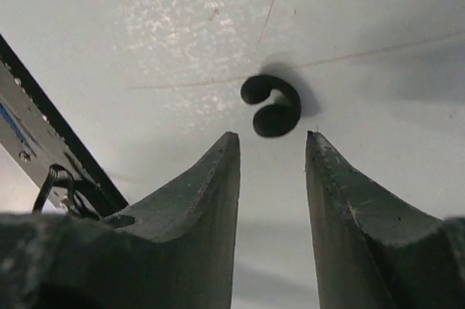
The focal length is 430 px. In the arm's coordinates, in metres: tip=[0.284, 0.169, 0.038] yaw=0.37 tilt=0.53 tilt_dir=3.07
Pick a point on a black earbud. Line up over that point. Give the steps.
Black earbud: at (274, 120)
Where the gripper would land: (307, 93)
Offset right in the image ≈ -0.010 m
Offset up in the image ≈ -0.012 m
Image right, in the arm's axes = (cos(yaw), sin(yaw)) = (cos(0.37), sin(0.37)) = (0.932, 0.362)
Image up, in the arm's axes = (-sin(yaw), cos(yaw)) = (-0.362, 0.932)
Move = offset right × image right + offset up × image up = -0.010 × (0.932, 0.362) + (-0.012) × (-0.362, 0.932) = (-0.005, -0.015) m
New position = tip + move = (0.284, 0.169) + (-0.005, -0.015) = (0.279, 0.154) m
Distance to move = √((-0.005)² + (-0.015)²) = 0.016 m
Lined up before the move (within 0.02 m)? 0.016 < 0.02, so yes
